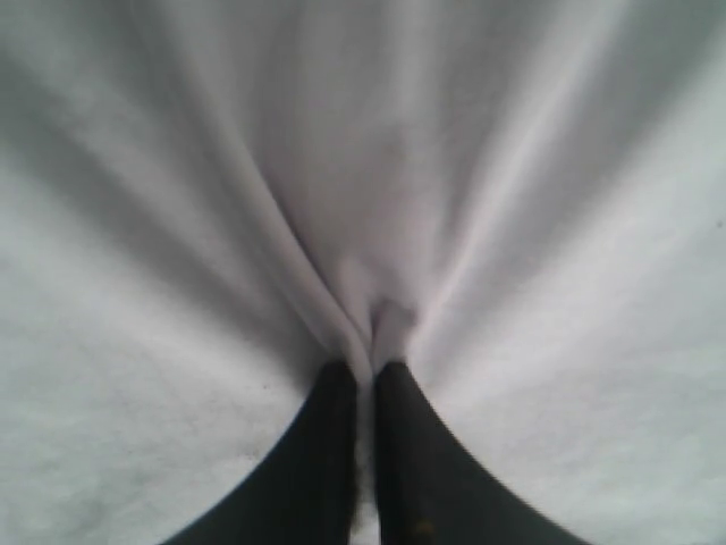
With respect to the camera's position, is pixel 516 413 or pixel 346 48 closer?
pixel 346 48

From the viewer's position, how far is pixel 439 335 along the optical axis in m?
0.114

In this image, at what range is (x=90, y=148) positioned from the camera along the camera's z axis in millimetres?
99

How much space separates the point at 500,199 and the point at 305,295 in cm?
4.2

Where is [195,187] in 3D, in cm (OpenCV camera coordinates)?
(-3.0, -1.1, 10.3)

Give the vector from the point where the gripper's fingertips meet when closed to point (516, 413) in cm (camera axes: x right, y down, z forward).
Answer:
(3.2, 0.1, 0.0)

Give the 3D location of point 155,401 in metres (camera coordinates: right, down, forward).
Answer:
(-0.043, 0.031, 0.117)

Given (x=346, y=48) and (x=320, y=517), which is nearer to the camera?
(x=320, y=517)

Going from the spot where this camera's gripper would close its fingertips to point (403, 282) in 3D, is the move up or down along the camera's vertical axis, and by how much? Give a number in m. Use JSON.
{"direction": "up", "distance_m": 0.028}

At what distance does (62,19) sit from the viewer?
0.300 ft

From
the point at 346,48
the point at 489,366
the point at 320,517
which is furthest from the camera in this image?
the point at 489,366

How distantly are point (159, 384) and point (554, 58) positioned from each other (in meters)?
0.098

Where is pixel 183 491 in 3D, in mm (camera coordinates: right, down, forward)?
(-39, 53, 125)

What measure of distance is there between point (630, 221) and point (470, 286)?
1.26 inches

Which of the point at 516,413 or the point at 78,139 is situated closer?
the point at 78,139

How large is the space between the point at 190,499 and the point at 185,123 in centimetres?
8.2

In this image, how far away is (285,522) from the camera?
0.064 m

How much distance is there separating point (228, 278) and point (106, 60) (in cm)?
4.3

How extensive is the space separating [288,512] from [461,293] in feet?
0.191

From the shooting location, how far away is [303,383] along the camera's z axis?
11.6 centimetres

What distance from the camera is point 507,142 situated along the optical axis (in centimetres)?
10.1

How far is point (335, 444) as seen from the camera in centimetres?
8.5

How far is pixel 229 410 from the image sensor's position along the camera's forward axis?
119 millimetres

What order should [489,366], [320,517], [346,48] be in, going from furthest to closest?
[489,366] → [346,48] → [320,517]

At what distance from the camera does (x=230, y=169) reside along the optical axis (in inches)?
3.98

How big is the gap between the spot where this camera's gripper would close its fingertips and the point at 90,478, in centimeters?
6.2

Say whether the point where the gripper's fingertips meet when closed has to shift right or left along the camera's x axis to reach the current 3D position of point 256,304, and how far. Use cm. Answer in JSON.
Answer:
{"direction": "left", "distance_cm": 2.2}
